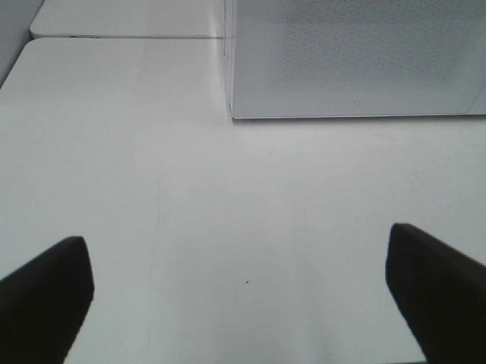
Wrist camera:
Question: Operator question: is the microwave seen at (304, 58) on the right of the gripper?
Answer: yes

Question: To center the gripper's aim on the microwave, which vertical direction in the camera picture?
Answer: up

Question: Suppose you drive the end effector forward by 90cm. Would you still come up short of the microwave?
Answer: no

